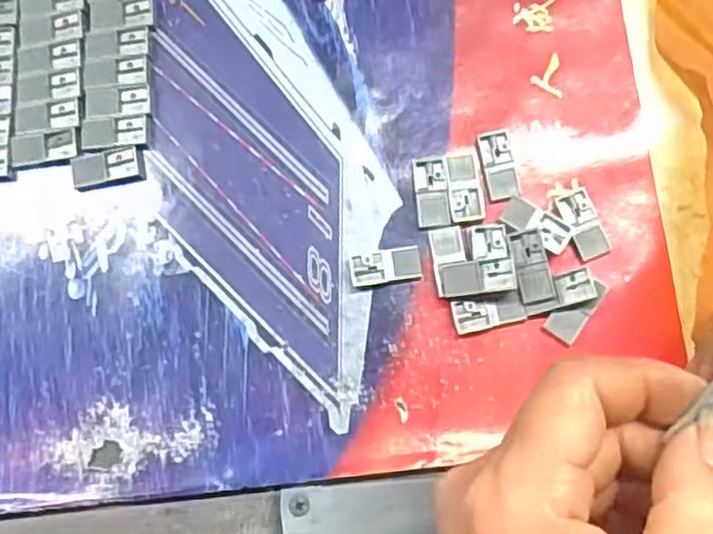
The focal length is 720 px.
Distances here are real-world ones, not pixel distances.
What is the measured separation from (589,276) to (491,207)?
47 millimetres

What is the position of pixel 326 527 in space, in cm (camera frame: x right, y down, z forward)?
(-1.1, 9.6, 26.5)

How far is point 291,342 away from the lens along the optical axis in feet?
0.94

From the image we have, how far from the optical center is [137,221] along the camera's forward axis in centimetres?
30.1

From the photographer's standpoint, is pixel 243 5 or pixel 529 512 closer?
pixel 529 512

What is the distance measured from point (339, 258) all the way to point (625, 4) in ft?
0.54

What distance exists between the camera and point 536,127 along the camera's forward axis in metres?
0.30

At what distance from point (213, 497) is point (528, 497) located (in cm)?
14.6

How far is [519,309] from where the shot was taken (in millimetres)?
280

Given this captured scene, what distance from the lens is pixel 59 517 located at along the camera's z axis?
11.03 inches

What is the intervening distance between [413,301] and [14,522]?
174mm

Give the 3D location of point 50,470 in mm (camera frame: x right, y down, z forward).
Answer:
(-117, 78, 281)

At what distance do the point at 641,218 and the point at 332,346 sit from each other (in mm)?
135

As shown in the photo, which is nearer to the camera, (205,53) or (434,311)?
(434,311)

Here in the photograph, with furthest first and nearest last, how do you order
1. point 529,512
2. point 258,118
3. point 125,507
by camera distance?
point 258,118 > point 125,507 > point 529,512

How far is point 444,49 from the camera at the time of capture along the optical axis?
12.10 inches

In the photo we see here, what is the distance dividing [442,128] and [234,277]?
0.11m

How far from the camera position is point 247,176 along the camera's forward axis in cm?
30.2

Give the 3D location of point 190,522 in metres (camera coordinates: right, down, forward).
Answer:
(-0.063, 0.098, 0.277)

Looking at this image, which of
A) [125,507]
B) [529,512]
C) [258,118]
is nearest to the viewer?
[529,512]

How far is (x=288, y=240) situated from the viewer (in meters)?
0.29

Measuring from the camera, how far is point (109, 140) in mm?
305

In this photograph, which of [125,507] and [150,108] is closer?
[125,507]
